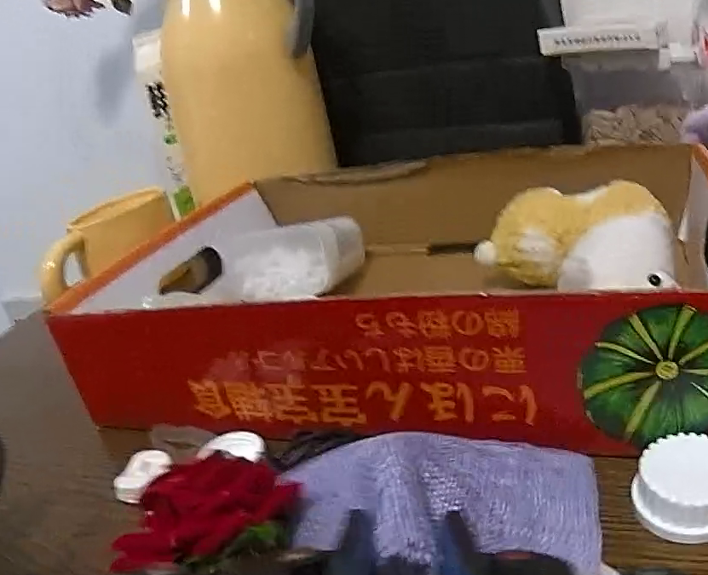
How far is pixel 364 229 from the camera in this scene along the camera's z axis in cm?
46.8

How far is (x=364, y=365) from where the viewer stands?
237 millimetres

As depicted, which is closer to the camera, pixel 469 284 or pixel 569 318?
pixel 569 318

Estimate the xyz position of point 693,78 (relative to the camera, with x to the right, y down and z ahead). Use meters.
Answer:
(0.273, -0.182, 0.452)

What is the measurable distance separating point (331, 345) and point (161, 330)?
0.082 metres

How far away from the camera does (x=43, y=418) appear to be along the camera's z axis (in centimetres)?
35.7

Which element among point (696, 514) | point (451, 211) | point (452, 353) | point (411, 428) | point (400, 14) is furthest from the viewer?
point (400, 14)

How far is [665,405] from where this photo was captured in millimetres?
197

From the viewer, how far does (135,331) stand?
0.900ft

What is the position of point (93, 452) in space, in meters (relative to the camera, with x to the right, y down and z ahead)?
(-0.138, 0.082, 0.304)

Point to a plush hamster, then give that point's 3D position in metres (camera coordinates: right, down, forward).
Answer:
(583,238), at (0.115, -0.027, 0.306)

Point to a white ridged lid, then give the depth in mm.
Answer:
(689,485), 173 mm

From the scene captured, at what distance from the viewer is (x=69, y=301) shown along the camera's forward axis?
12.40 inches

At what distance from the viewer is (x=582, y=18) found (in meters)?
0.590

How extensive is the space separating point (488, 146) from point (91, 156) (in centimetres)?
69.8

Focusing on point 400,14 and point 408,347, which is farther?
point 400,14

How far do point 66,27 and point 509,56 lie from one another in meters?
0.737

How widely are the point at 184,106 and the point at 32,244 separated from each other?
797 millimetres

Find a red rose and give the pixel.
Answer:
[212, 507]

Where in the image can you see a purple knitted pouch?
(472, 494)

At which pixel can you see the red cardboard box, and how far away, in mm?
(404, 375), 232 mm

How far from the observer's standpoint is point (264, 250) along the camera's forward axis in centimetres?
39.1
